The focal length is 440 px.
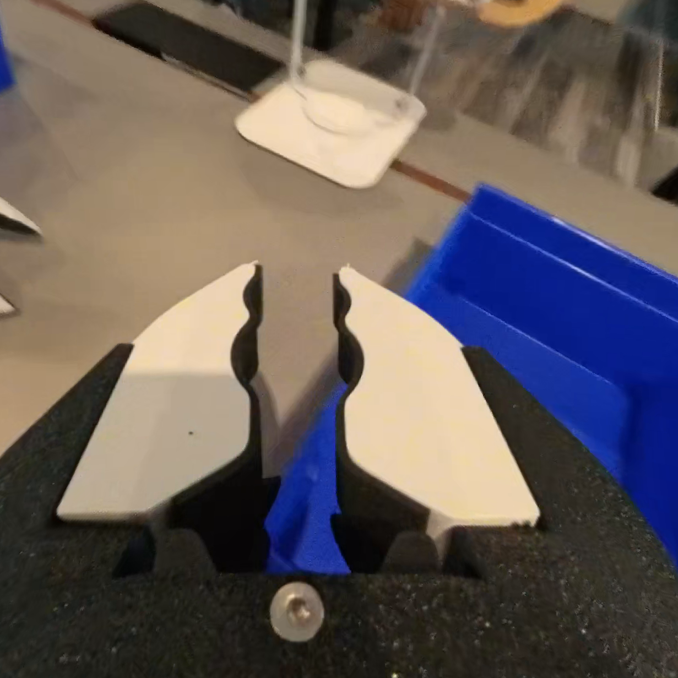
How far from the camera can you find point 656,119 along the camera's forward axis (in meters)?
2.321

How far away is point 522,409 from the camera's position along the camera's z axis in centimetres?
8.3

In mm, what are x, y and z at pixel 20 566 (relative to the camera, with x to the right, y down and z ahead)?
(-41, 29, 55)

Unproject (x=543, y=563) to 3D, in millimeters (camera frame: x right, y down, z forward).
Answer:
(25, 28, 62)

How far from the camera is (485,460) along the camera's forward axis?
74mm

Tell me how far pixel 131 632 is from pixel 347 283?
8.5cm

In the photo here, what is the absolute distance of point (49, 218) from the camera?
0.352 metres

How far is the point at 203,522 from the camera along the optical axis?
0.225 ft

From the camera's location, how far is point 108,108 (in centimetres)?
44.1

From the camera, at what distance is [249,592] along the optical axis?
0.052m

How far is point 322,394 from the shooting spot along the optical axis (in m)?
0.329

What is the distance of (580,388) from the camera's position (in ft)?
1.255

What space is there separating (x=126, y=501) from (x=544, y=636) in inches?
2.11

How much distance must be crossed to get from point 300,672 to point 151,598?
0.058 feet

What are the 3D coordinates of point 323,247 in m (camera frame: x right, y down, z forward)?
(-0.017, -0.087, 0.406)

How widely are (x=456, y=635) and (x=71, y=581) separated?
0.045 meters

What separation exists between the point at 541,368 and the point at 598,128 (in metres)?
2.299
